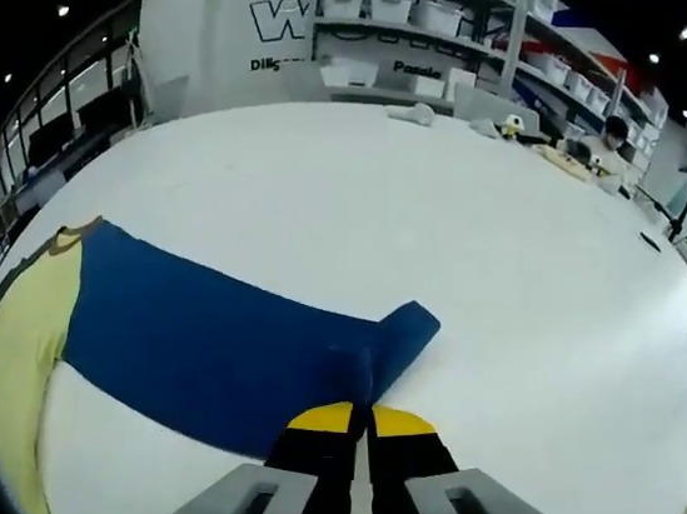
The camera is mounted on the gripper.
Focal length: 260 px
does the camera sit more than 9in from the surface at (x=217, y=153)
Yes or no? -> yes
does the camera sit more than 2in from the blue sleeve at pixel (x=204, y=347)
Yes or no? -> yes
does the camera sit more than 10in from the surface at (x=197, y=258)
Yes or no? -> no
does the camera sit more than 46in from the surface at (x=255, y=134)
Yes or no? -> no
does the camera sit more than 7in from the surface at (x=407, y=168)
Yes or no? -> yes
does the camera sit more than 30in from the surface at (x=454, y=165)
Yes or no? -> no
